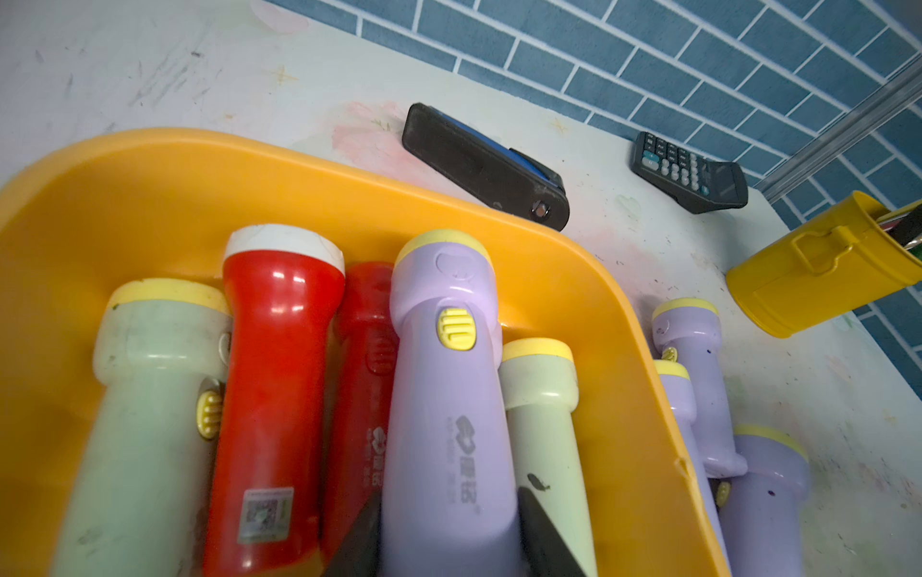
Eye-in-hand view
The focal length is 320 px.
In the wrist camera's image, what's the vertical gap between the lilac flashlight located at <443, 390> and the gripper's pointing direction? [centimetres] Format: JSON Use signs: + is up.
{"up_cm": 2.6}
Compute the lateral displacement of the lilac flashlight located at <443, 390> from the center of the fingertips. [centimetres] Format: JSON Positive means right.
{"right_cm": -0.2}
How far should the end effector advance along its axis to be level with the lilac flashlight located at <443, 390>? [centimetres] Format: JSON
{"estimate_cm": 1.1}
